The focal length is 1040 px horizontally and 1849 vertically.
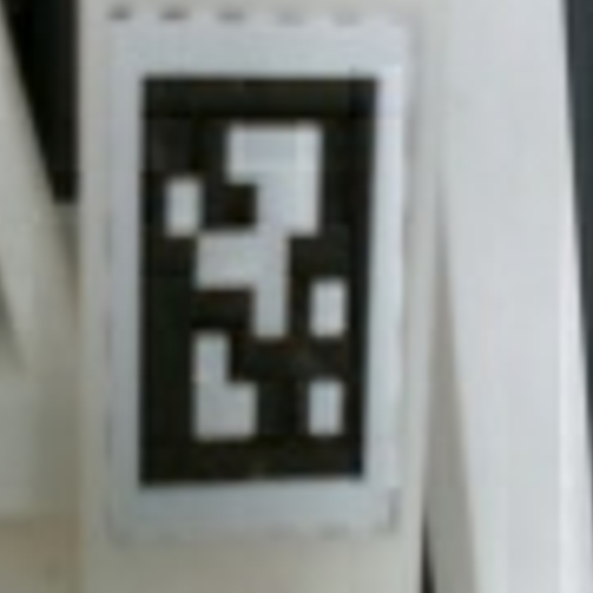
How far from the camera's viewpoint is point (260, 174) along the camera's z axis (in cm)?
8.6

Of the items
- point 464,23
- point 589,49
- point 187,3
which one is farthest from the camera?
point 589,49

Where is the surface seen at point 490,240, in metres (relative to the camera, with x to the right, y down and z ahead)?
(0.031, -0.005, 0.172)

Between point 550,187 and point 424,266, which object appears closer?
point 424,266

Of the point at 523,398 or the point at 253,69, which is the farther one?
the point at 523,398

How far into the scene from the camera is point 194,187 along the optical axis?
85mm

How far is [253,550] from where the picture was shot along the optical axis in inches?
3.54

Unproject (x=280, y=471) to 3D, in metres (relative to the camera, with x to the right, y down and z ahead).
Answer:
(-0.001, 0.008, 0.089)

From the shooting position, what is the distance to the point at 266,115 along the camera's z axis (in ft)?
0.280

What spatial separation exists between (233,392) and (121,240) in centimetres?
1.2

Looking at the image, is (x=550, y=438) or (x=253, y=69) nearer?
(x=253, y=69)

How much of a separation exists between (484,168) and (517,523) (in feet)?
0.116

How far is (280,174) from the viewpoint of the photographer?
0.086m

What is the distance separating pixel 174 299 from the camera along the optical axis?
8.6 cm

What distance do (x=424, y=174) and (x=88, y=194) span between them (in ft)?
0.092

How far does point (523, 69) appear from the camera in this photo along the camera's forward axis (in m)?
0.169

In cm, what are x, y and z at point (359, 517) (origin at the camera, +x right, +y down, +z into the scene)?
(0.5, 1.1, 9.1)

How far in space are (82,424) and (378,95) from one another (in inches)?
1.15

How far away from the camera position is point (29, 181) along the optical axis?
91 millimetres

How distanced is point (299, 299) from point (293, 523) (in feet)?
0.037

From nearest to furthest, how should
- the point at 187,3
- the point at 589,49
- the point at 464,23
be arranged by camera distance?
1. the point at 187,3
2. the point at 464,23
3. the point at 589,49

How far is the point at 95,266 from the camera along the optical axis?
0.278 ft
